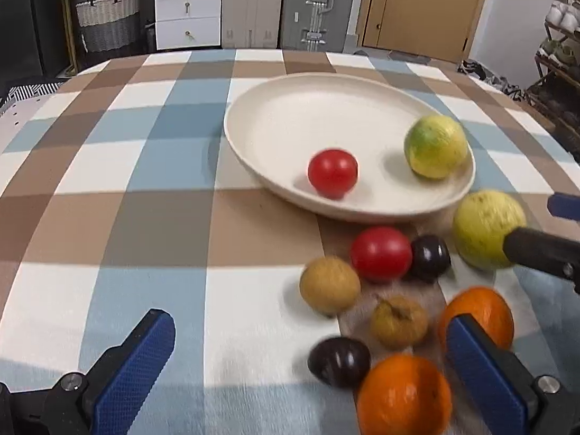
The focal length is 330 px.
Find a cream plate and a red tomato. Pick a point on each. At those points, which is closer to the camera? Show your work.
Cream plate: pixel (278, 124), depth ≈ 31.2 cm
Red tomato: pixel (334, 169), depth ≈ 23.2 cm
Comparison: 23.2 < 31.2
Closer: red tomato
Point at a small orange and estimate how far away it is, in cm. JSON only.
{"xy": [404, 406], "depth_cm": 11.7}
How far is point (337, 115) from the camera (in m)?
0.339
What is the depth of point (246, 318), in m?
0.178
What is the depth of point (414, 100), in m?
0.344
